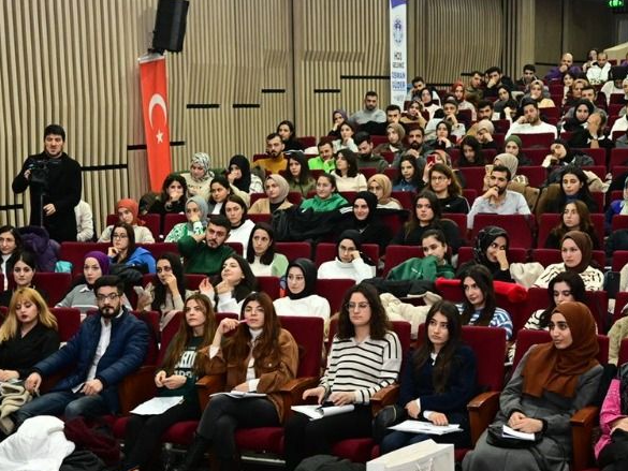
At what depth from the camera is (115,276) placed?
5318mm

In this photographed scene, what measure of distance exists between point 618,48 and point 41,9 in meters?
11.8

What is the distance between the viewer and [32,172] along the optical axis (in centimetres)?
798

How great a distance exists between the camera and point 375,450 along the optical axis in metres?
4.28

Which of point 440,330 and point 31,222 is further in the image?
point 31,222

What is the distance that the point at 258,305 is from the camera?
4.81m

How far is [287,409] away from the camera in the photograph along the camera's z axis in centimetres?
460

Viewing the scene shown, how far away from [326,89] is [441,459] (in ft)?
34.7

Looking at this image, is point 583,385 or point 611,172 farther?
point 611,172

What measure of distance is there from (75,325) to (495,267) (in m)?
2.15

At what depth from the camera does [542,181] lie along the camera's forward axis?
832 centimetres

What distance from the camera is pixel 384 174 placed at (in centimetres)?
784

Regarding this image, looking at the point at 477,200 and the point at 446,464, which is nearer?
the point at 446,464

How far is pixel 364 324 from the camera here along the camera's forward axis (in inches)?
186

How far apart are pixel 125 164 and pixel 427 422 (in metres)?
6.18

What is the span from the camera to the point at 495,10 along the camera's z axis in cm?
1895

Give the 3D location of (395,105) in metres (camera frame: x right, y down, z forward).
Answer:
(1.03, -1.63, 14.33)

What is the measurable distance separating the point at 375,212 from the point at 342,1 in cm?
752

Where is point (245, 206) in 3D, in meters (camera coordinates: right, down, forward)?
(-0.44, -0.18, 7.23)

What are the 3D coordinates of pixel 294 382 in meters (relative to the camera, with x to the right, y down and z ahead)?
(-0.08, 0.63, 4.77)

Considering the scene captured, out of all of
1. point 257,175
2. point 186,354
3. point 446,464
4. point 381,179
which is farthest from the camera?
point 257,175

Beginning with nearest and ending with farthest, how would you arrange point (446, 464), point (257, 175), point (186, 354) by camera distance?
point (446, 464) → point (186, 354) → point (257, 175)

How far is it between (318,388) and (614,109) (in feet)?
24.4
